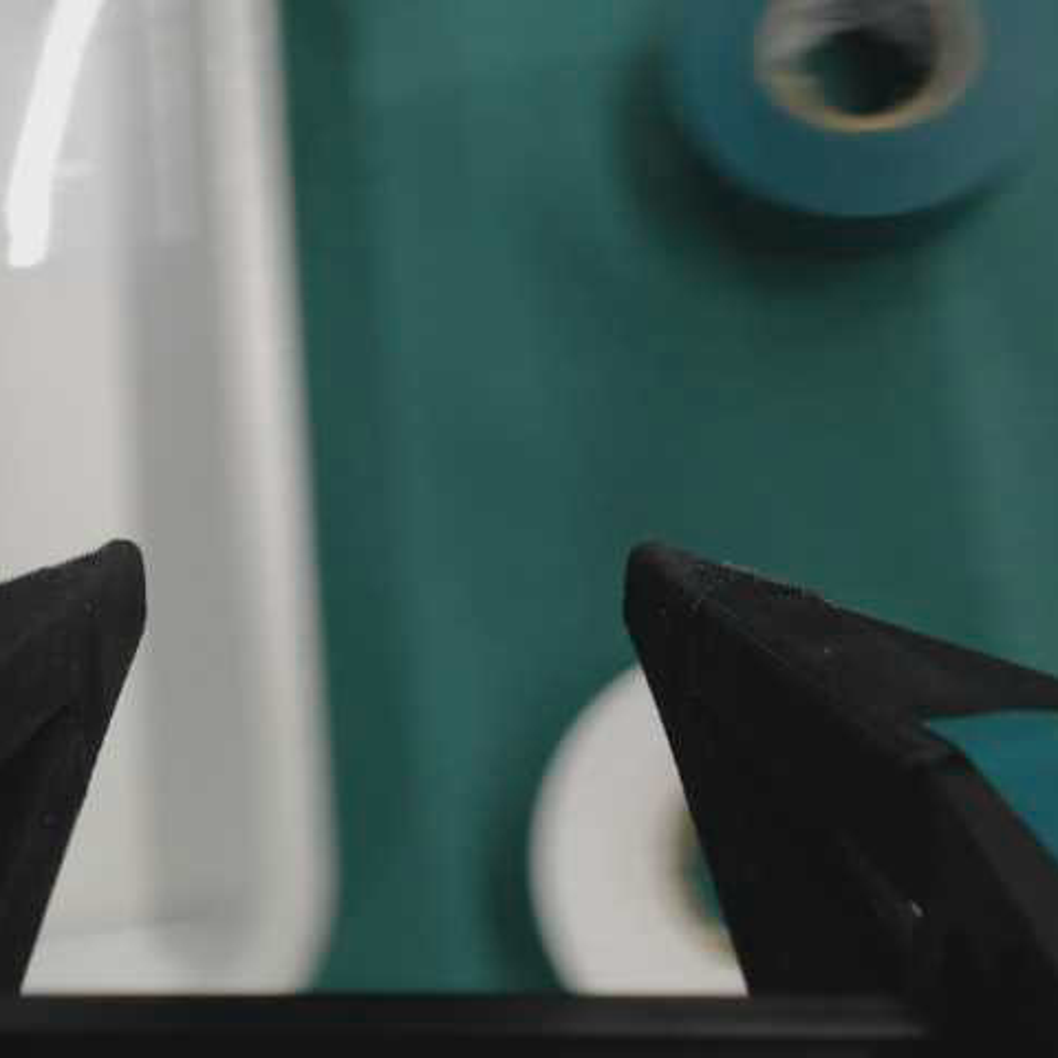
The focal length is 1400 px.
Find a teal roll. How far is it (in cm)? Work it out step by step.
Position in the image: (759, 111)
Endpoints: (677, 109), (1043, 109)
Apparent size = 1043 - 677 = 366 px
Physical size ~ 6.6 cm
Depth = focal length * physical size / apparent size = 1400 * 6.6 / 366 = 25.2 cm
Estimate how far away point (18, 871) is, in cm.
13.3
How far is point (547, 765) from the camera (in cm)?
25.5
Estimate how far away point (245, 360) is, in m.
0.235
